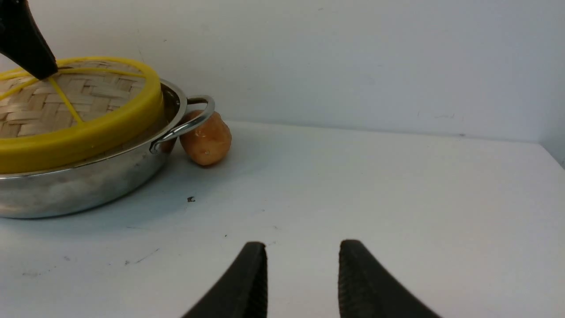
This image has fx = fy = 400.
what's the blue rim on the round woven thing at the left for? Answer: the rim of the round woven thing is yellow, not blue.
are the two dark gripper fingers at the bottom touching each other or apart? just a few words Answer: apart, with a gap between
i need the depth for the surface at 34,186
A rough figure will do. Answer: 34 centimeters
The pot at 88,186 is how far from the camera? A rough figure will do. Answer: 36 centimeters
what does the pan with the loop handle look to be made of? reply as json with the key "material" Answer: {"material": "metal"}
